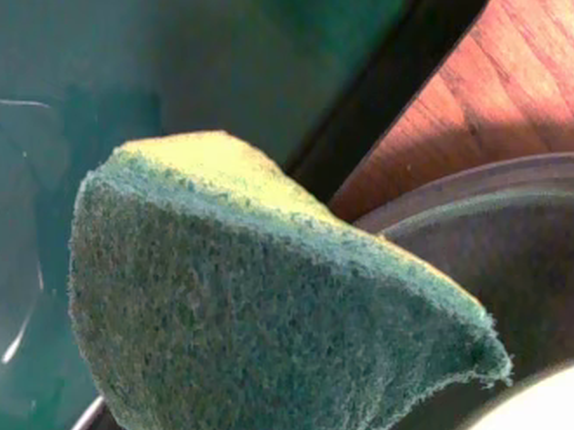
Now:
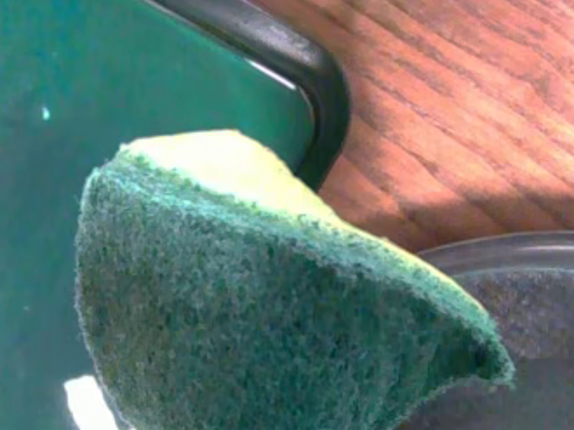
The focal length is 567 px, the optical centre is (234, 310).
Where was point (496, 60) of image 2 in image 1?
out of view
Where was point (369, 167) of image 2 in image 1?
[447, 65]
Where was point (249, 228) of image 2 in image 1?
moved
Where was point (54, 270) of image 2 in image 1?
[58, 119]
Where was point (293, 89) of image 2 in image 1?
out of view
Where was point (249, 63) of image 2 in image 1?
out of view
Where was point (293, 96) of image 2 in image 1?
out of view
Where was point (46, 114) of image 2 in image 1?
out of view
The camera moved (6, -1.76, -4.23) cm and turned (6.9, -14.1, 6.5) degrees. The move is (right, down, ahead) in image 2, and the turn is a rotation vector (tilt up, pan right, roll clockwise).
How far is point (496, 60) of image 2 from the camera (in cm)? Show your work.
In image 1: out of view, so can't triangulate
Depth ≈ 22.3 cm
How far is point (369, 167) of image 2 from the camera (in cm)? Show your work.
In image 1: (447, 65)
Lens distortion: small
Corrected for the turn = (447, 65) rotated by (-6.9, 14.1, -6.5) degrees = (581, 85)
Parallax in x = 581 - 369 = 212 px
Pixels from centre = 581 - 234 = 347 px
Depth = (focal length · move right - pixels from centre · move ahead) / parallax = (567 · 6 - 347 · (-4.23)) / 212 = (3402 - (-1467.81)) / 212 = 4869.81 / 212 = 23.0 cm
